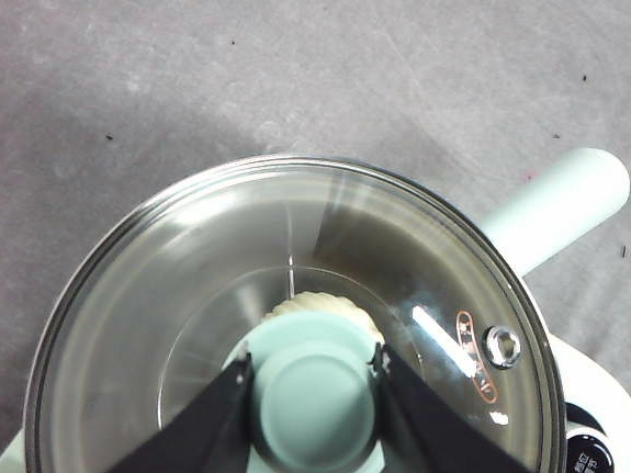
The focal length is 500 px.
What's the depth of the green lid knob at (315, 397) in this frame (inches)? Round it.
Around 4 inches.
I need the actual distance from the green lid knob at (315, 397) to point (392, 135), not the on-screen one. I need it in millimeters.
My estimate is 254 millimeters.
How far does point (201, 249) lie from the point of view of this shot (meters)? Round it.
Close to 0.17 meters.
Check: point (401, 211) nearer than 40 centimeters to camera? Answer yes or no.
yes
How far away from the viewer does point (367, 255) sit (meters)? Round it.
Point (367, 255) sits about 0.18 meters away.
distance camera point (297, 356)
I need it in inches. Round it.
It's roughly 4 inches from the lens.
